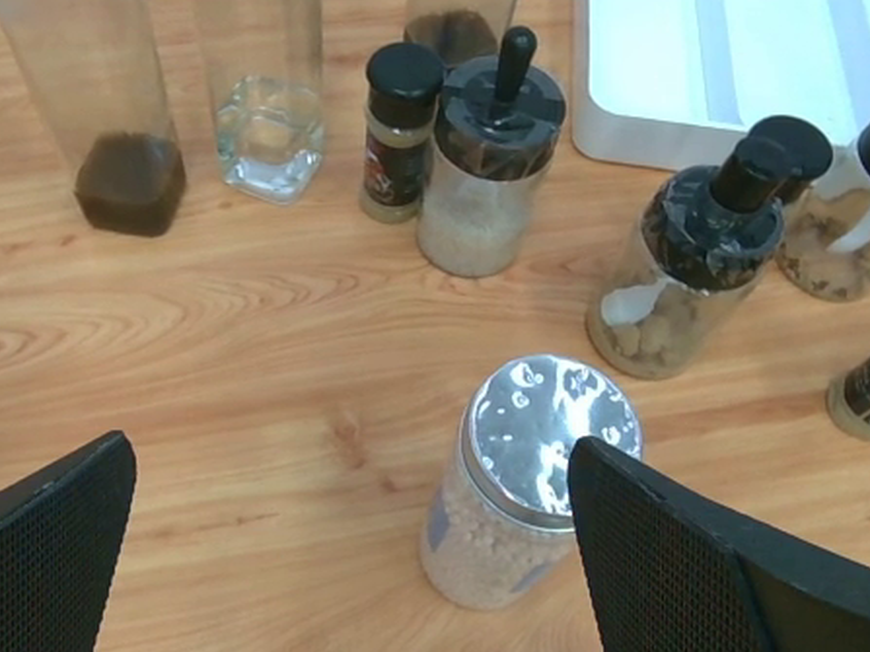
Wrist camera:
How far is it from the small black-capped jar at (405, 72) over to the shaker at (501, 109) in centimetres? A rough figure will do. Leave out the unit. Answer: 5
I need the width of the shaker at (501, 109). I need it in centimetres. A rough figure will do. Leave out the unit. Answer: 6
